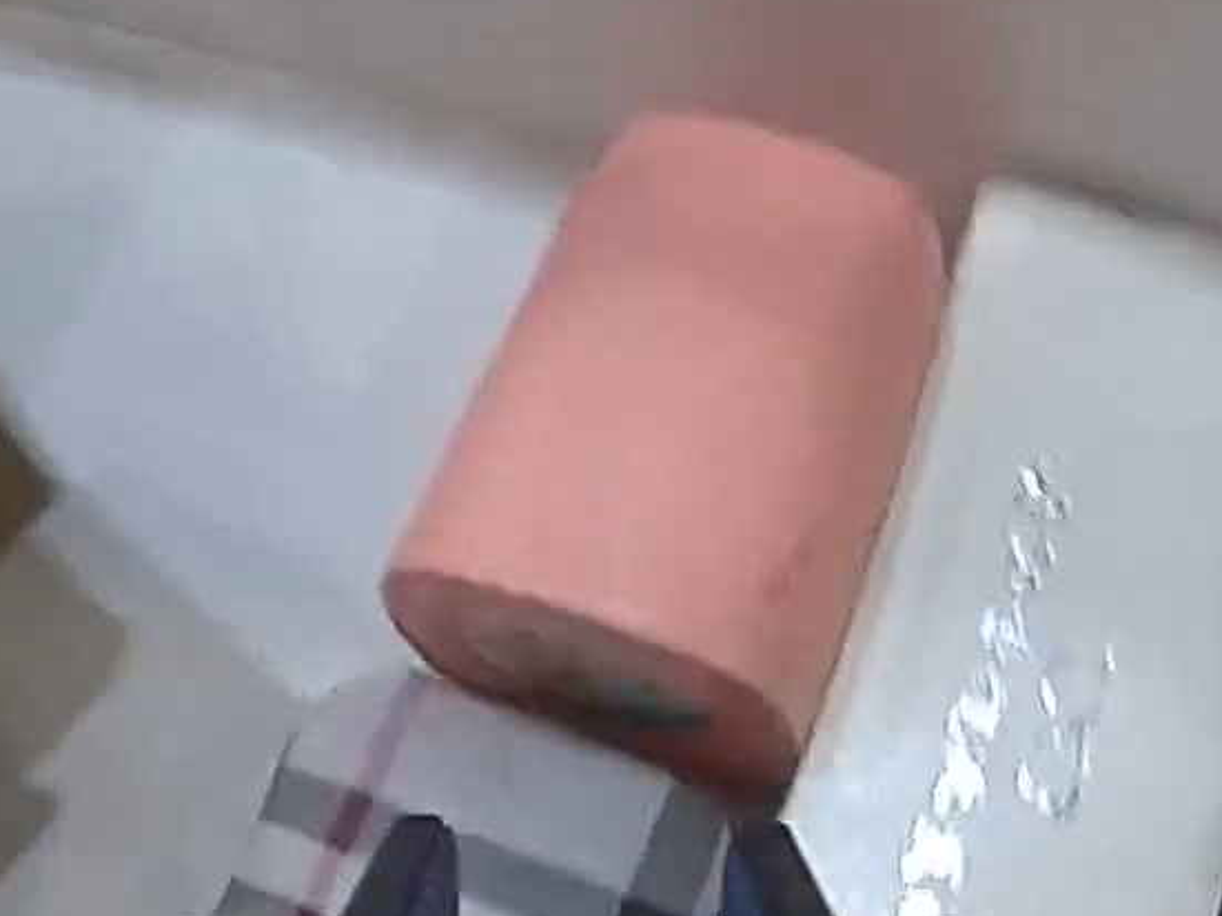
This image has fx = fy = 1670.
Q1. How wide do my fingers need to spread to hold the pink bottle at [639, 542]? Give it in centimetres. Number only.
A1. 5.0

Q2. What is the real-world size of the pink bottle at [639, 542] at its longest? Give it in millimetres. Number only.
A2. 78

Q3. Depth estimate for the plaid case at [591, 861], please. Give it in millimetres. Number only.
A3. 202

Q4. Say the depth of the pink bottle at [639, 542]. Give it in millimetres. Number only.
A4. 183

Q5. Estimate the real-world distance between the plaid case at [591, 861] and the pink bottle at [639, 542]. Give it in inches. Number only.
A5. 1.8

